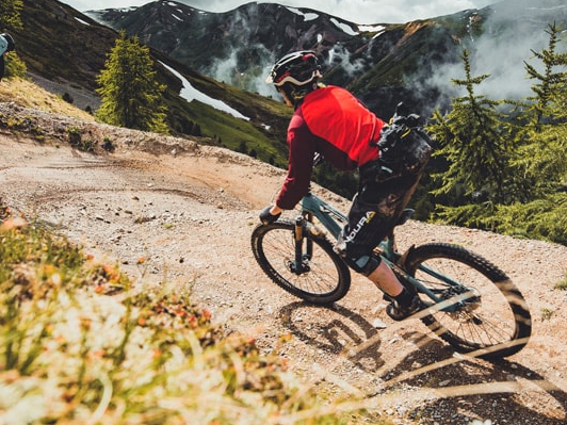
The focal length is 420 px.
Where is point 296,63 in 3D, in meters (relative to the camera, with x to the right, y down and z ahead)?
(0.17, -1.86, 5.21)

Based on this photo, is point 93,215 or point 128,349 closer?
point 128,349

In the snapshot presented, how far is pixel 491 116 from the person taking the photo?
17.9 m

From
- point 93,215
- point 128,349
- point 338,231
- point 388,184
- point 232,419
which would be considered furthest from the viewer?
point 93,215

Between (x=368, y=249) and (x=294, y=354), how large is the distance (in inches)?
75.3

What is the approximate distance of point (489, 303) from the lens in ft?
18.2

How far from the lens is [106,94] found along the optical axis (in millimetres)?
38003

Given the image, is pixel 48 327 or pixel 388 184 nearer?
pixel 48 327

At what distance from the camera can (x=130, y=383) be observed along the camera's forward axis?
215 cm

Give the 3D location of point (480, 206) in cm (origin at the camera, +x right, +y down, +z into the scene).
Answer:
(900, -30, 1888)

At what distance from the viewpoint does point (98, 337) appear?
2579 millimetres

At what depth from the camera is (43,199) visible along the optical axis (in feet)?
36.5

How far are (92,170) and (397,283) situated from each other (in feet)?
43.0

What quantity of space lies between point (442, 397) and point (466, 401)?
28 centimetres

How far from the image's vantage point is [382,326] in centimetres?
655

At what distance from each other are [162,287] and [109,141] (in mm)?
16749

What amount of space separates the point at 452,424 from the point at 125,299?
13.0ft

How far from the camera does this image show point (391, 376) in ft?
18.5

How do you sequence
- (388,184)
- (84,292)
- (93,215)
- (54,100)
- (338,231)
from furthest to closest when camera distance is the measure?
(54,100)
(93,215)
(338,231)
(388,184)
(84,292)

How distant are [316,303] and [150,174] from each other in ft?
39.9

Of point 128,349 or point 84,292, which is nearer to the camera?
point 128,349

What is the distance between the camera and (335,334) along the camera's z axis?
21.2 ft

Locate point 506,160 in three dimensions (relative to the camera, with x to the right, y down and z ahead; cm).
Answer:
(1034, -242, 1901)
